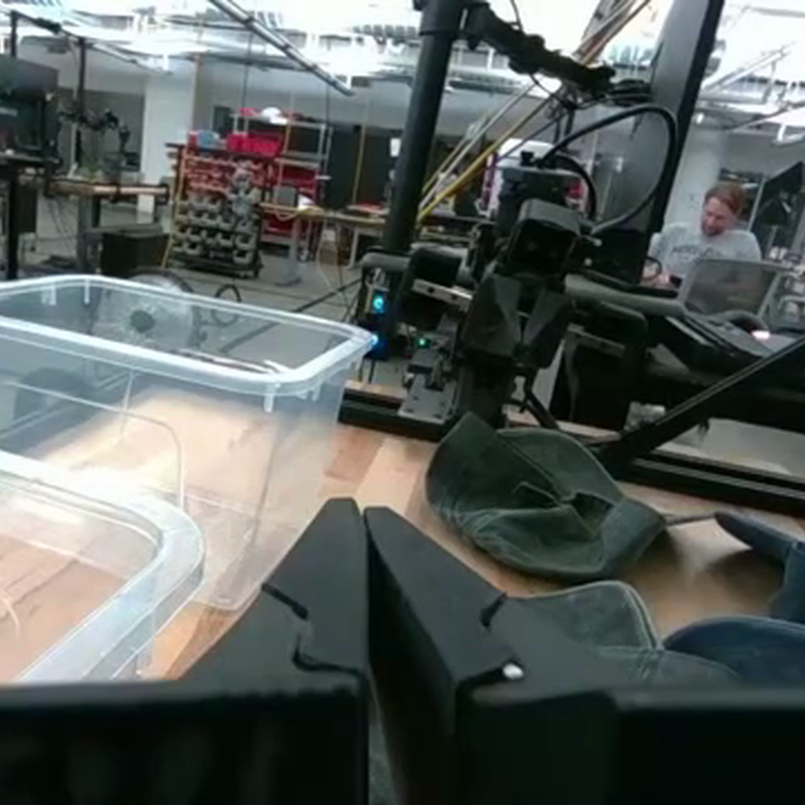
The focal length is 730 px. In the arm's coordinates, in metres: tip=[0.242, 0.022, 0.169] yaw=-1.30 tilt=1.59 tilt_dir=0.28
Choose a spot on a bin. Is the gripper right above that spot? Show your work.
Bin: pixel (155, 387)
Spot straight below the gripper: below the image
Offset right in the image ≈ -0.085 m
Offset up in the image ≈ 0.279 m
Image right, in the arm's axes = (cos(yaw), sin(yaw)) = (cos(-1.30), sin(-1.30)) = (0.267, -0.964)
Image up, in the arm's axes = (-sin(yaw), cos(yaw)) = (0.964, 0.267)
Move = offset right × image right + offset up × image up = -0.085 × (0.267, -0.964) + 0.279 × (0.964, 0.267) = (0.246, 0.156) m
New position = tip + move = (0.242, 0.022) + (0.246, 0.156) = (0.488, 0.178) m
Distance to move = √(0.246² + 0.156²) = 0.291 m
Lined up (within 0.02 m)? 0.291 ≥ 0.02, so no
